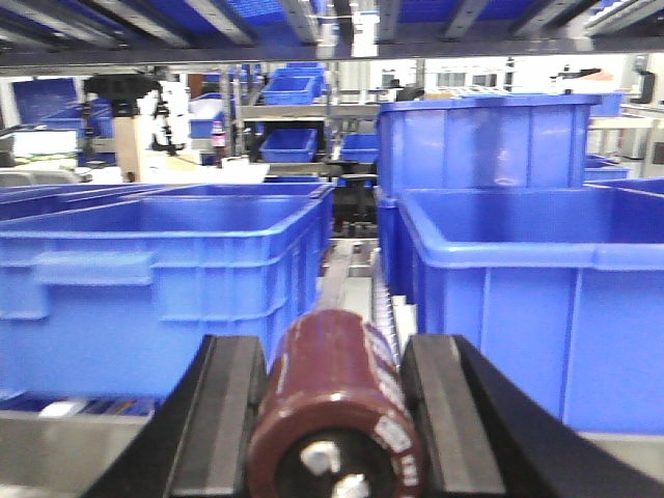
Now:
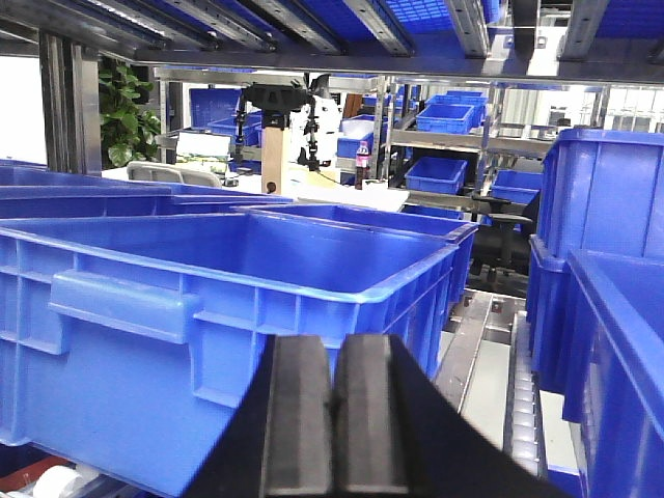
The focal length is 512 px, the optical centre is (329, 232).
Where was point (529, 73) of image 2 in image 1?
[354, 55]
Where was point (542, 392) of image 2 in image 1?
[393, 297]
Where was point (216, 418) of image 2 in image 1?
[179, 332]
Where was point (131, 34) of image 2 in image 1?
out of view
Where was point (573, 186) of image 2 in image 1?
[393, 144]
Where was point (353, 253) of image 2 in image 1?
[238, 219]
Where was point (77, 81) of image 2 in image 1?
out of view
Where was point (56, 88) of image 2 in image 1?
out of view
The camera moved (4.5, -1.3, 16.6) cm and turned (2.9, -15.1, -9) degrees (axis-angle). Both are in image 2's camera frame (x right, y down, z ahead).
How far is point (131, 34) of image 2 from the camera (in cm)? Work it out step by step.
In image 1: out of view, so can't triangulate
Depth ≈ 115.3 cm
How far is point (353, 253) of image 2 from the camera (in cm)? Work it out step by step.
In image 1: (238, 219)
Lens distortion: small
Corrected for the turn = (238, 219) rotated by (-2.9, 15.1, 9) degrees = (375, 242)
Shift in x = 375 - 353 = 22 px
Pixels from centre = 375 - 329 = 46 px
Depth = (focal length × move right - pixels from centre × move ahead) / shift = (512 × 4.5 - 46 × 16.6) / 22 = (2304 - 763.6) / 22 = 1540.4 / 22 = 70.0 cm
